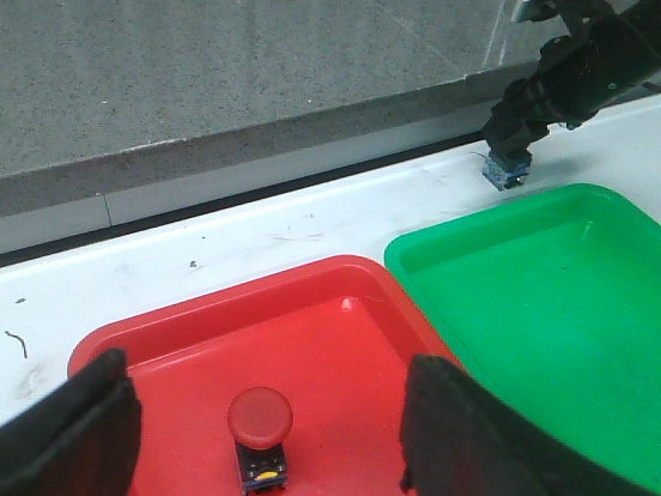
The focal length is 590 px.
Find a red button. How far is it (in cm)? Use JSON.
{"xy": [260, 416], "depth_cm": 34.1}
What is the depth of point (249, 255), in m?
0.546
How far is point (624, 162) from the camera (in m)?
0.662
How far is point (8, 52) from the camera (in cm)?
60.3
